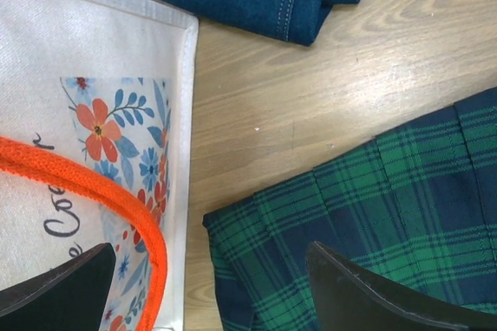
Prompt: you're the gripper. is the canvas bag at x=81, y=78 less than 3 in from your fingertips? True or false?
Response: false

